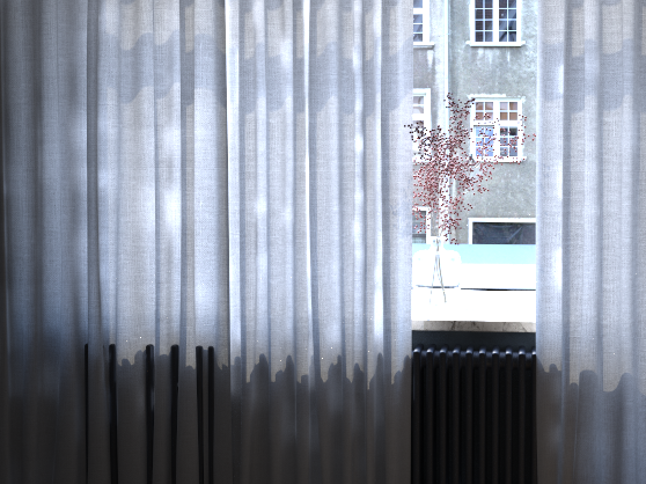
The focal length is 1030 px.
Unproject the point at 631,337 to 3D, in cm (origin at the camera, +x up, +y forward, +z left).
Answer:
(-33, 345, -105)

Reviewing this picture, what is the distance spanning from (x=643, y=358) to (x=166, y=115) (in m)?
1.86

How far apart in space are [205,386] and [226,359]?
0.16 m

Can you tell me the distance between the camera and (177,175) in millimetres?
3763

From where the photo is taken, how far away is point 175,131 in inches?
148

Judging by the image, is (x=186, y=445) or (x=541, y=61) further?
(x=186, y=445)

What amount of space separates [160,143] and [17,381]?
1.05m

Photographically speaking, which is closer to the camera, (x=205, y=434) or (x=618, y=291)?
(x=618, y=291)

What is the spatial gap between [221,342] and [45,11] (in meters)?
1.36

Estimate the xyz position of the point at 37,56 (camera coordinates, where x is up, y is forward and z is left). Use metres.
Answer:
(0.67, 3.78, 1.02)

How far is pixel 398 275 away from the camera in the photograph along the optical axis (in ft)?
11.7

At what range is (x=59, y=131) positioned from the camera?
3768 mm

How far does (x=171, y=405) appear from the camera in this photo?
12.5 ft

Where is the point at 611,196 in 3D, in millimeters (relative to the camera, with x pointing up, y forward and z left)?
(152, 3381, -971)

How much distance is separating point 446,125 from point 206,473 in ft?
5.11

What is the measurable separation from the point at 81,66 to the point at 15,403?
49.8 inches

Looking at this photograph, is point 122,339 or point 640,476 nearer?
point 640,476

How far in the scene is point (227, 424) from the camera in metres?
3.73

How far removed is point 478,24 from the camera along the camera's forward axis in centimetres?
383

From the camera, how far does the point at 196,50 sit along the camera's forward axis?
3.69 metres

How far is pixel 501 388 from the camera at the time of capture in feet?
12.2
